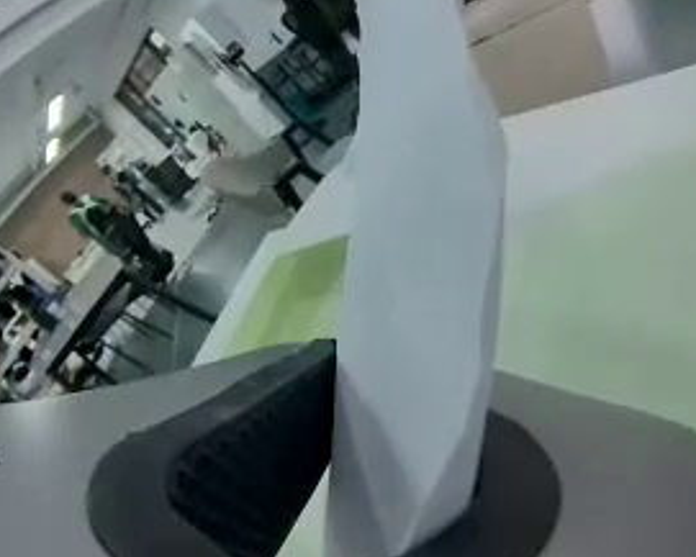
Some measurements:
How far does the point at (204, 29) lie from the point of view of this shot? Report lengths in meters.
3.29

How far does the point at (553, 175) lie from the point of view of this shot? Report lengths in meters.
0.30

How far does the point at (576, 270) lie from the point of view of this shot? Report lengths in meters.
0.25

How far does the point at (217, 127) lie from the point of view of this shot? Report lengths in meters.
4.70

How far does the point at (170, 355) lie from the point of view of this shot? Report lengths in meters.
2.49

How far does the point at (558, 114) lie from the point of view of this shot? Report lengths in meters.
0.33

